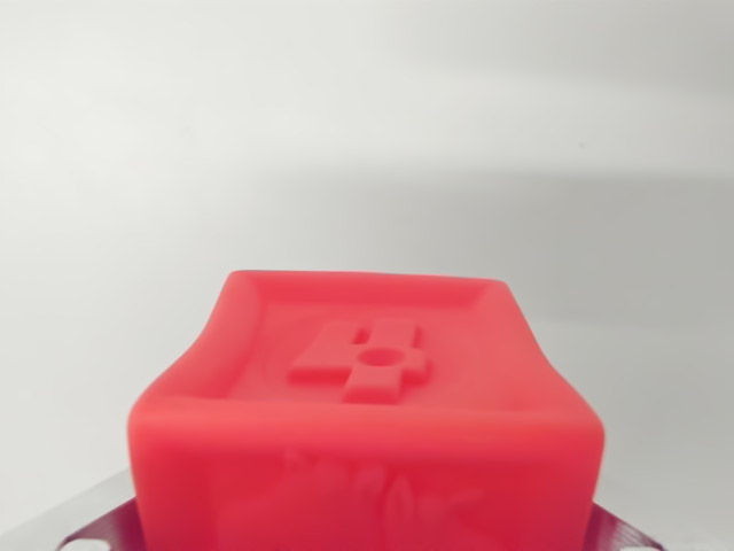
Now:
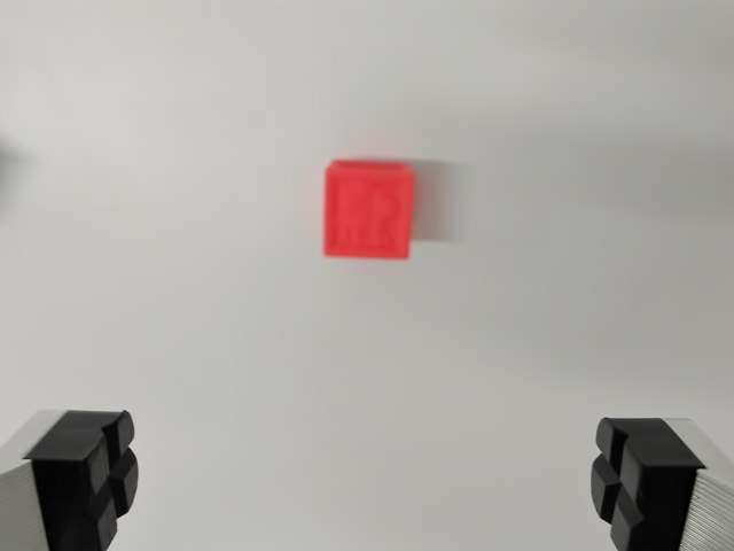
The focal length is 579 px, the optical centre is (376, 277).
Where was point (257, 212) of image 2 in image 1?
[197, 290]
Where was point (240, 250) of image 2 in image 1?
[171, 354]
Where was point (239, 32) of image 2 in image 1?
out of view
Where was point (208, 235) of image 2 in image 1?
[113, 330]
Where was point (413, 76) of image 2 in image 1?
[470, 39]
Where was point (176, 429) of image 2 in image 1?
out of view
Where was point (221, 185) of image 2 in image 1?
[131, 245]
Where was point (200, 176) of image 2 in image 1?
[91, 230]
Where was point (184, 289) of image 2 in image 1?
[79, 419]
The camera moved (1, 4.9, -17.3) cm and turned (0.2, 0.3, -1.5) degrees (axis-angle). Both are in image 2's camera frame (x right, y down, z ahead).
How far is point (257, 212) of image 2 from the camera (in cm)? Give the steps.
In image 1: (197, 290)
Lens distortion: small
Without the rotation = (197, 290) rotated by (-0.2, -0.3, 1.5) degrees = (193, 287)
Shift in y = 287 - 212 = 75 px
Pixels from centre = 287 - 277 = 10 px
Depth = (focal length * move down - pixels from centre * move ahead) / shift = (579 * 4.9 - 10 * (-17.3)) / 75 = (2837.1 - (-173)) / 75 = 3010.1 / 75 = 40.1 cm
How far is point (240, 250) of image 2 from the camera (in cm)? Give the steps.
In image 1: (171, 354)
Lens distortion: small
Without the rotation = (171, 354) rotated by (-0.2, -0.3, 1.5) degrees = (166, 351)
Shift in y = 351 - 250 = 101 px
Pixels from centre = 351 - 277 = 74 px
Depth = (focal length * move down - pixels from centre * move ahead) / shift = (579 * 4.9 - 74 * (-17.3)) / 101 = (2837.1 - (-1280.2)) / 101 = 4117.3 / 101 = 40.8 cm
